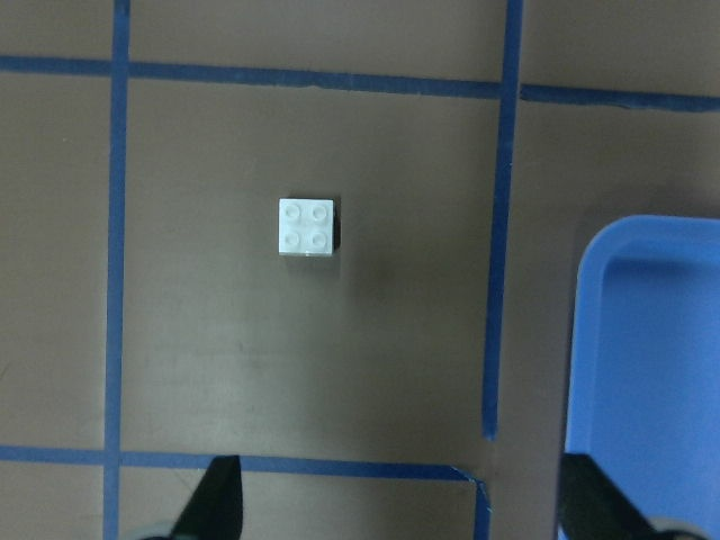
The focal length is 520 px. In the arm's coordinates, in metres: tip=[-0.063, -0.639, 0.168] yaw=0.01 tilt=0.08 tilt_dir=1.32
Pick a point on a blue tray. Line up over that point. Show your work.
Blue tray: pixel (644, 413)
Spot straight below the gripper: (379, 352)
Offset right in the picture: about 0.170 m
Offset up in the picture: about -0.043 m
Picture right, in the arm's axes = (cos(yaw), sin(yaw)) = (cos(0.01), sin(0.01)) = (1.000, 0.010)
Picture up, in the arm's axes = (-sin(yaw), cos(yaw)) = (-0.010, 1.000)
Move = offset right * picture right + offset up * picture up = 0.170 * (1.000, 0.010) + (-0.043) * (-0.010, 1.000) = (0.170, -0.041) m
New position = tip + move = (-0.063, -0.639) + (0.170, -0.041) = (0.107, -0.680) m
Distance to move = sqrt(0.170^2 + (-0.041)^2) = 0.175 m
Lined up before the move (within 0.02 m)? 0.175 >= 0.02, so no
